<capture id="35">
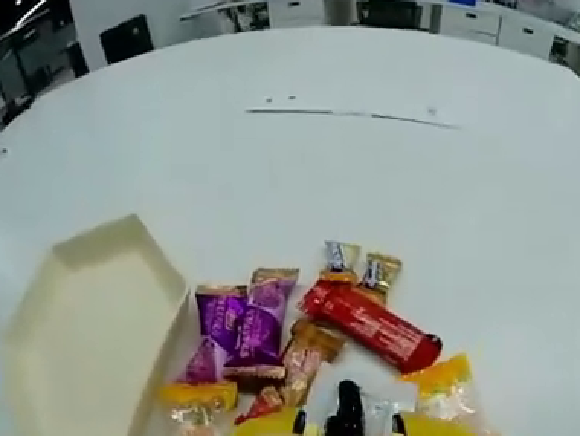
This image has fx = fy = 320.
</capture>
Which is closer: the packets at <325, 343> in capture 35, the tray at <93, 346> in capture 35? The packets
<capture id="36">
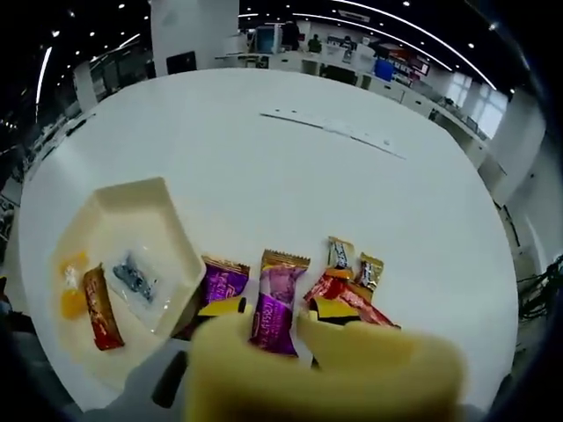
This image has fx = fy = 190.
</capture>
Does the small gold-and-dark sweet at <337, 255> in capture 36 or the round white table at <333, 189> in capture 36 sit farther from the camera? The round white table
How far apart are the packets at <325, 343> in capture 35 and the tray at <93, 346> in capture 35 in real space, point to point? 193mm
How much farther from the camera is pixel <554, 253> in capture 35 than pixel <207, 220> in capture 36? 40mm
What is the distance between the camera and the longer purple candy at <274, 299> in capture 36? 116mm
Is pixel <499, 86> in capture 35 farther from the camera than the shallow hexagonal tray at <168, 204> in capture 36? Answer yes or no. Yes
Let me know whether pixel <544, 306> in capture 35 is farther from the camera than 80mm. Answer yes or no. Yes
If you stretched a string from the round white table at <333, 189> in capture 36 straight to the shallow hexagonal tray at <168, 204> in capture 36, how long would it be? 180mm
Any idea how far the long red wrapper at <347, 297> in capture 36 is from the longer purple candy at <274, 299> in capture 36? 56mm
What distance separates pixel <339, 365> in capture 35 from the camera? 187mm
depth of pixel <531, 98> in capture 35 443mm
